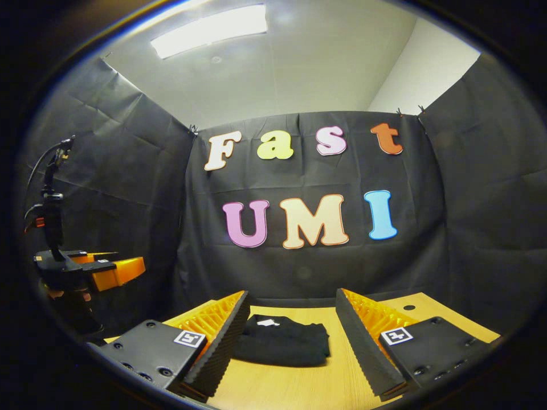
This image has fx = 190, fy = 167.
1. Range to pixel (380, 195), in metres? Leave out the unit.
0.921
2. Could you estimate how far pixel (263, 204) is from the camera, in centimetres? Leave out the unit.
107.6
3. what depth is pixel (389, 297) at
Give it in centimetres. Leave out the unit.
78.0
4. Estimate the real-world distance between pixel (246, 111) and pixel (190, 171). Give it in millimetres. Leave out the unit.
1858
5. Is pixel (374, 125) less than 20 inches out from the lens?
no
